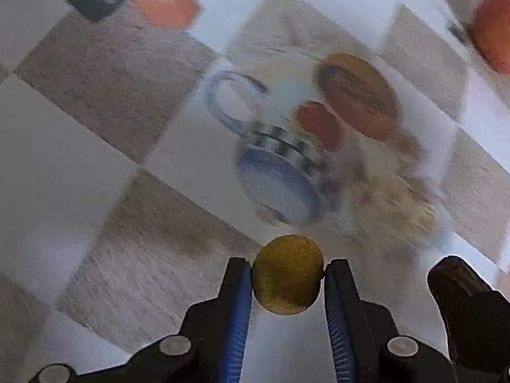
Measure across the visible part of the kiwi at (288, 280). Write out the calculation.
True span ≈ 2.6 cm
Opposite edges: (288, 234), (288, 316)
Span in the image = 316 − 234 = 82 px
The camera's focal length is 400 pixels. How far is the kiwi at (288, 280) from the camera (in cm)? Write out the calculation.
Distance from the camera = focal length × true span / span in the image = 400 × 2.6 / 82 = 12.7 cm
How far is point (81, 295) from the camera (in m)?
0.116
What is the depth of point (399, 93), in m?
0.207
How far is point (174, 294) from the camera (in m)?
0.131
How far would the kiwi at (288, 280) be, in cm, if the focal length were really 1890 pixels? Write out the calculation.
Distance from the camera = focal length × true span / span in the image = 1890 × 2.6 / 82 = 59.9 cm
